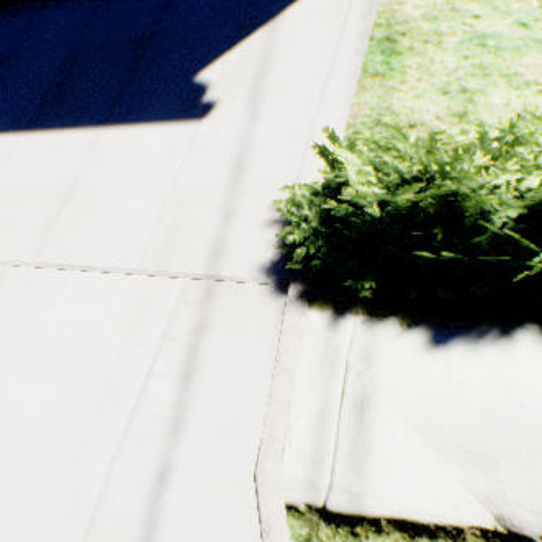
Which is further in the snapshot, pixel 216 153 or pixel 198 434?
pixel 216 153

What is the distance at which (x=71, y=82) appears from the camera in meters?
6.82

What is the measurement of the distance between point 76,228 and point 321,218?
2694mm

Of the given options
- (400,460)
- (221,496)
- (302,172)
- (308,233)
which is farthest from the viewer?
(302,172)

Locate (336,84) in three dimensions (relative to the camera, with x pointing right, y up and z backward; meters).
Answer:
(0.61, 1.77, -5.28)

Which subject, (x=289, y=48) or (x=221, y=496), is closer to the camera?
(x=221, y=496)

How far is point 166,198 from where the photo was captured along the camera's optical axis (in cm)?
508

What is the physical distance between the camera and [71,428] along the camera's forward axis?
385cm

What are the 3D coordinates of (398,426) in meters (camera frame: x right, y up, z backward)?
(0.78, -0.96, -3.18)

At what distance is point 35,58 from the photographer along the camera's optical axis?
24.6 feet

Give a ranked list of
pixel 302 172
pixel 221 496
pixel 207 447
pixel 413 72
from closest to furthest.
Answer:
1. pixel 221 496
2. pixel 207 447
3. pixel 302 172
4. pixel 413 72

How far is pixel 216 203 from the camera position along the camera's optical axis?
4.84 m

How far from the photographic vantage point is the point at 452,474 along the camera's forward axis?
9.65 feet

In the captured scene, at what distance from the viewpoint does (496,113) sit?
4.50 metres

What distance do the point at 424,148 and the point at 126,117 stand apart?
366cm

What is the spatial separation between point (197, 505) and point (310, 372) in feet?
3.77

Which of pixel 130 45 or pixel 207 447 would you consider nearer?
pixel 207 447

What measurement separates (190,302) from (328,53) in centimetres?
303

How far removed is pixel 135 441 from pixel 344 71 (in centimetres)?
396

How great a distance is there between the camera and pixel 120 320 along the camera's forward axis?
437cm

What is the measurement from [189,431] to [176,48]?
481 cm

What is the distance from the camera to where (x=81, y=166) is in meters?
5.78

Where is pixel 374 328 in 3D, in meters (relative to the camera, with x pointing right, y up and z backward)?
(0.70, -0.41, -3.60)
